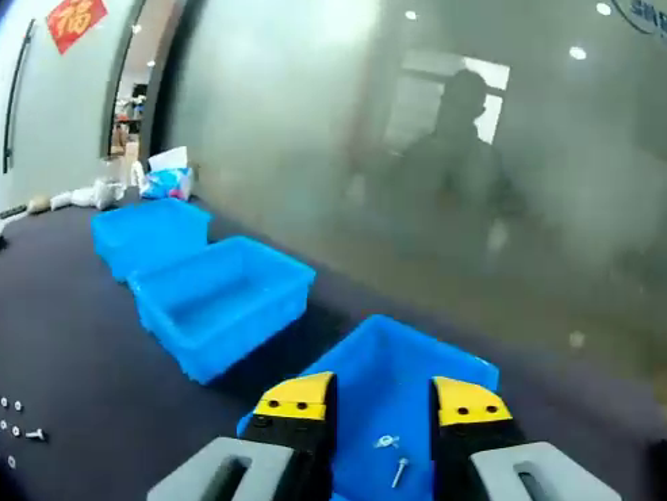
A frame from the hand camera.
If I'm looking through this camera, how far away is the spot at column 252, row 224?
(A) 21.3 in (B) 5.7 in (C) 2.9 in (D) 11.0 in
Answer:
(A) 21.3 in
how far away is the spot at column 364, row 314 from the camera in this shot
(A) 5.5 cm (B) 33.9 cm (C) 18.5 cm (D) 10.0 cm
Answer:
(B) 33.9 cm
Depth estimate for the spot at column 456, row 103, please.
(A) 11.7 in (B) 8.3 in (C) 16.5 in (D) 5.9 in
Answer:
(A) 11.7 in
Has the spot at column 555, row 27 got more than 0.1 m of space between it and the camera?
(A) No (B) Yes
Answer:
(B) Yes
